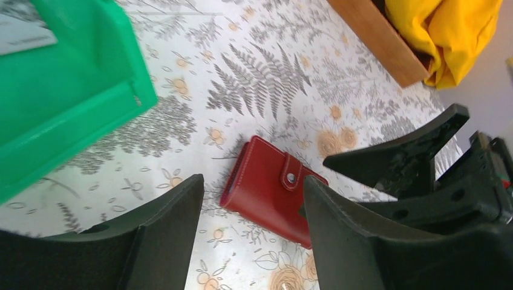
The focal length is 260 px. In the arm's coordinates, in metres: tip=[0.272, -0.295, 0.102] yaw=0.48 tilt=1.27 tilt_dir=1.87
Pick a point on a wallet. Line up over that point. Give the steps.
Wallet: at (267, 188)
Going straight down, the gripper lands at: (199, 201)
Error right in the image ≈ 0.056 m
Error up in the image ≈ 0.014 m
Image right, in the arm's axes = (cos(yaw), sin(yaw)) = (cos(0.48), sin(0.48)) = (0.887, 0.462)
Image up, in the arm's axes = (-sin(yaw), cos(yaw)) = (-0.462, 0.887)
Move = error right × image right + error up × image up = 0.056 × (0.887, 0.462) + 0.014 × (-0.462, 0.887) = (0.043, 0.038) m
Goal = tip + move = (0.272, -0.295) + (0.043, 0.038) = (0.315, -0.257) m
Length of the move = √(0.043² + 0.038²) = 0.057 m
Lined up before the move (within 0.02 m)? 0.057 ≥ 0.02, so no
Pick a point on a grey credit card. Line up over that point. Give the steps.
Grey credit card: at (24, 33)
Going straight down, the gripper lands at: (199, 201)
Error right in the image ≈ -0.146 m
Error up in the image ≈ 0.111 m
Image right, in the arm's axes = (cos(yaw), sin(yaw)) = (cos(0.48), sin(0.48)) = (0.887, 0.462)
Image up, in the arm's axes = (-sin(yaw), cos(yaw)) = (-0.462, 0.887)
Move = error right × image right + error up × image up = -0.146 × (0.887, 0.462) + 0.111 × (-0.462, 0.887) = (-0.181, 0.031) m
Goal = tip + move = (0.272, -0.295) + (-0.181, 0.031) = (0.091, -0.264) m
Length of the move = √((-0.181)² + 0.031²) = 0.184 m
Lined up before the move (within 0.02 m)? 0.184 ≥ 0.02, so no
